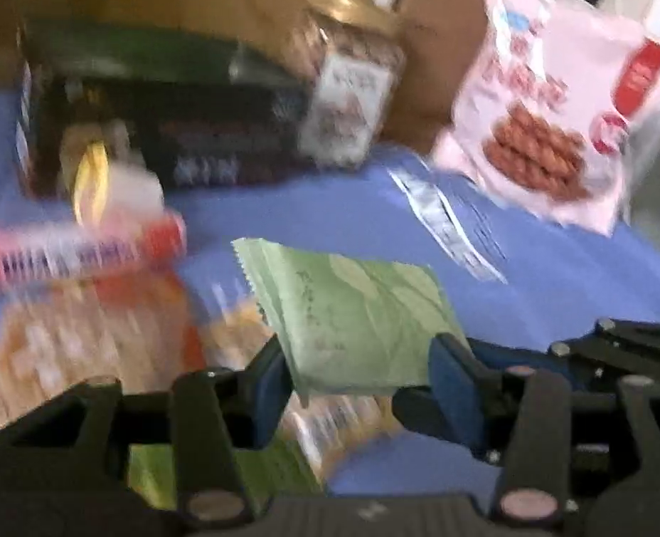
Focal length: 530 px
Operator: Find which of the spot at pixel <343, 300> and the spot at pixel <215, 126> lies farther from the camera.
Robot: the spot at pixel <215, 126>
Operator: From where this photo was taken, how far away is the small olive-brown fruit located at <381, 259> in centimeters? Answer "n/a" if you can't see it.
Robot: n/a
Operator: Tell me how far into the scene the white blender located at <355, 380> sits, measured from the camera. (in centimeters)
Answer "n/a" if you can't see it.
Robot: n/a
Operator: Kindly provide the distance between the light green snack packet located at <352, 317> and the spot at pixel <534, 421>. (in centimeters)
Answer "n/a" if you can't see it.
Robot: 8.5 cm
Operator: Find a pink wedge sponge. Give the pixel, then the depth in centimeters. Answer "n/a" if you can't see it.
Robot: n/a
